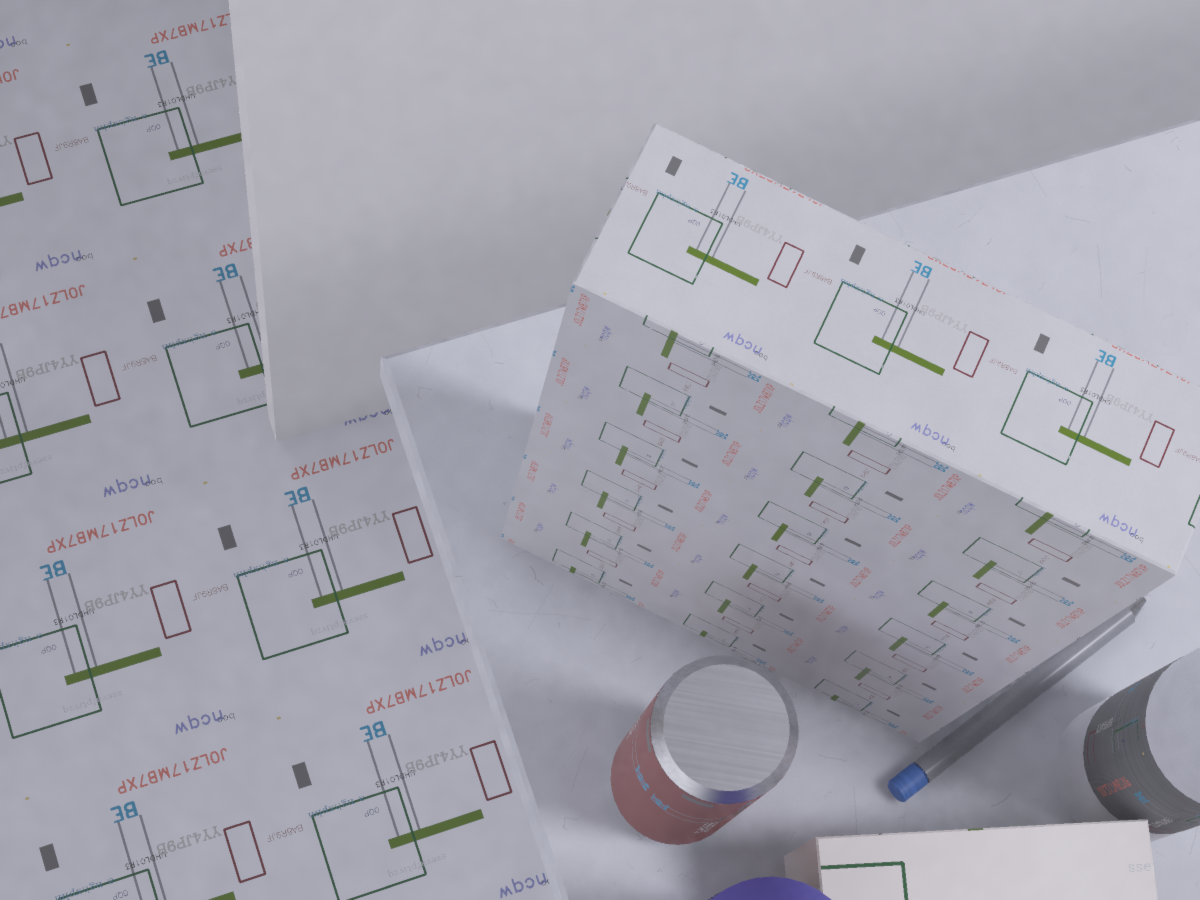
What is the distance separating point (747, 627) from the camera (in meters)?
0.928

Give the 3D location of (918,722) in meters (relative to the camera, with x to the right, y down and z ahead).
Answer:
(0.128, 0.109, 0.942)

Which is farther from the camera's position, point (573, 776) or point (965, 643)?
point (573, 776)

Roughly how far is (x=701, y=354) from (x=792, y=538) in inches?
5.34

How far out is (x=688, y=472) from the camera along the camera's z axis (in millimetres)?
787

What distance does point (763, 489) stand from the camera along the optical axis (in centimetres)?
76.8

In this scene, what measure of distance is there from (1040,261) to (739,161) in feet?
1.449

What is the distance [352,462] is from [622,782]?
81.3cm

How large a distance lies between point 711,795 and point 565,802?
0.138m

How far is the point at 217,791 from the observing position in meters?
1.621

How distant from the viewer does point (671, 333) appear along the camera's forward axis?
0.679m

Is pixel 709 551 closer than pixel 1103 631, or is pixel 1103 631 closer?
pixel 709 551

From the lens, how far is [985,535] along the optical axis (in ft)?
2.342

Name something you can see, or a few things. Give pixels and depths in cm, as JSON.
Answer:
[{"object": "can", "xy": [704, 749], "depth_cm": 82.4}]

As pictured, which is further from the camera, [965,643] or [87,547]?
[87,547]

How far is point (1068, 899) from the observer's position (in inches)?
35.07

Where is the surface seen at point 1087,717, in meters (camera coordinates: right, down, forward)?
(0.197, 0.108, 0.950)

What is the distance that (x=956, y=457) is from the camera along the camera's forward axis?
0.675 metres
